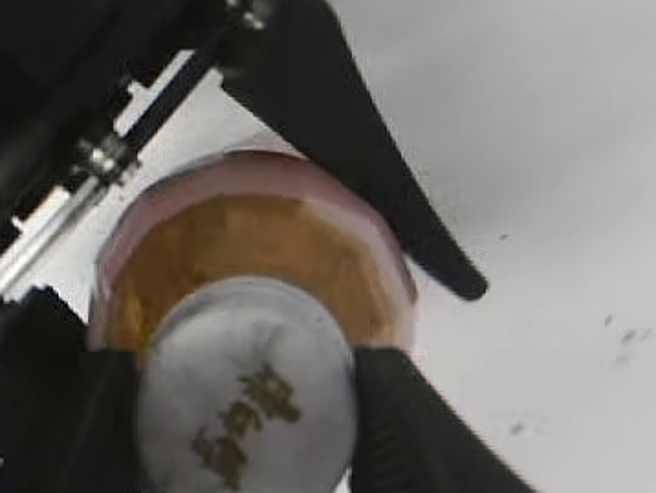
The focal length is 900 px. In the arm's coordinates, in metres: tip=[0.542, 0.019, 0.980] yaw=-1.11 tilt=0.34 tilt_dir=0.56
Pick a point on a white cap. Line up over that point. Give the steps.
White cap: at (244, 402)
Spot straight below the gripper: (248, 418)
Gap right in the image ≈ -0.001 m
Gap up in the image ≈ 0.007 m
Image right, in the arm's axes = (cos(yaw), sin(yaw)) = (cos(-1.11), sin(-1.11)) = (0.445, -0.896)
Image up, in the arm's axes = (-sin(yaw), cos(yaw)) = (0.896, 0.445)
Move = gap right × image right + gap up × image up = -0.001 × (0.445, -0.896) + 0.007 × (0.896, 0.445) = (0.006, 0.004) m
New position = tip + move = (0.542, 0.019) + (0.006, 0.004) = (0.548, 0.023) m
Length of the move = √(0.006² + 0.004²) = 0.007 m
Lined up before moving (within 0.02 m)? 0.007 < 0.02, so yes
